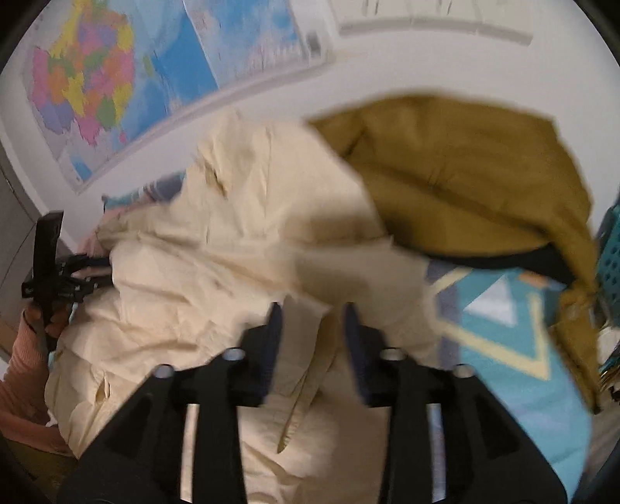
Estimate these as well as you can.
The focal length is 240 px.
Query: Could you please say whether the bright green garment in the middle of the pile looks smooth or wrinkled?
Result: It's cream, not bright green, and looks wrinkled.
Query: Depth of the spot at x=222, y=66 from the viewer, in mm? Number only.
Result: 234
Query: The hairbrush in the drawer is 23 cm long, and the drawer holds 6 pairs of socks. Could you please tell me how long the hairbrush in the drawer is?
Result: 23 cm.
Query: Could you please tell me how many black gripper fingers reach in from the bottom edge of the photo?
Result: Two.
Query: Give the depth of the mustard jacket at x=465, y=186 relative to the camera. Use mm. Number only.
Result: 140
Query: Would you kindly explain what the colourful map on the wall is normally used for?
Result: It is normally used to show where places are and how they lie in relation to each other.
